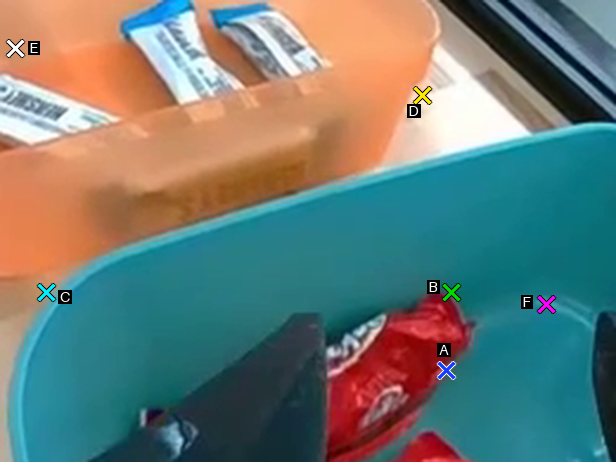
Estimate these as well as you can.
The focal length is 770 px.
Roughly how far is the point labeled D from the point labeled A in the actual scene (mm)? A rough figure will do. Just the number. 147
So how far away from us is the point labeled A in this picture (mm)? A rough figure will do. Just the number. 255
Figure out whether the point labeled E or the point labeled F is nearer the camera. point labeled F
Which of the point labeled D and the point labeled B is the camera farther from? point labeled D
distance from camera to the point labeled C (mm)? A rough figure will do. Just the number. 278
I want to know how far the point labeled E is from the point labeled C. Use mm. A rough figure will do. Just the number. 122
